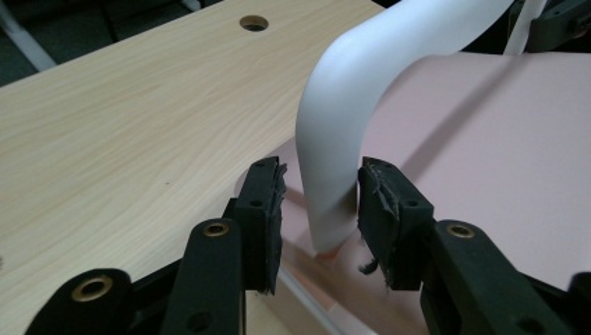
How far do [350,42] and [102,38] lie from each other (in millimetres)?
1673

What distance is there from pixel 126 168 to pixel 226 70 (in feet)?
0.65

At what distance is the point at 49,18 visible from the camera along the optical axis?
4.589ft

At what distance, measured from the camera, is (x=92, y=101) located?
14.87 inches

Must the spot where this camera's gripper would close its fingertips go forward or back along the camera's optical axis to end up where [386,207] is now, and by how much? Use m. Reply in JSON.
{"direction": "back", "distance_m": 0.034}

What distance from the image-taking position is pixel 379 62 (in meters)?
0.08

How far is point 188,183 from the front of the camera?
33.2 centimetres

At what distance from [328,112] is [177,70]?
407mm

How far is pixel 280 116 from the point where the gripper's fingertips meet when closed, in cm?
30.3

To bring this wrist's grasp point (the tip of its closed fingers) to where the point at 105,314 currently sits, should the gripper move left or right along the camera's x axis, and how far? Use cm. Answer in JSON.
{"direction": "left", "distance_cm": 4.3}

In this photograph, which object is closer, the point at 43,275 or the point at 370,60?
the point at 370,60

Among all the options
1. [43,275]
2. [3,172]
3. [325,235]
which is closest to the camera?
[325,235]

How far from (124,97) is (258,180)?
378 mm

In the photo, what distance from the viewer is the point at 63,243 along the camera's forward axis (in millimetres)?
280

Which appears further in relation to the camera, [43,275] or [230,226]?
[43,275]

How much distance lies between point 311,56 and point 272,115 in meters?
0.15

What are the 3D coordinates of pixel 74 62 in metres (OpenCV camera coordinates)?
(-0.303, -0.145, 0.411)

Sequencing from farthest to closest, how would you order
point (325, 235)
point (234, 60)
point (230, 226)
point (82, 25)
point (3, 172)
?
point (82, 25)
point (234, 60)
point (3, 172)
point (325, 235)
point (230, 226)

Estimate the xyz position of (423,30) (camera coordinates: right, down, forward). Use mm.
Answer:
(36, -39, 86)

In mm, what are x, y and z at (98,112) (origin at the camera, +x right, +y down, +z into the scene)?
(-242, -68, 369)

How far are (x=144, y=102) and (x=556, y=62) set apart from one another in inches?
16.27

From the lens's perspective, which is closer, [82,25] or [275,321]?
[275,321]

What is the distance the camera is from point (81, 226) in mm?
291

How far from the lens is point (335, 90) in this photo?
8.0 centimetres

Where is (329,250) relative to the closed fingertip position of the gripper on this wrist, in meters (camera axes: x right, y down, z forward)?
(0.002, 0.021, -0.008)

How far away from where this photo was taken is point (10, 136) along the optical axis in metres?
0.34

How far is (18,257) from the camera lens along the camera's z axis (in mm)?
269
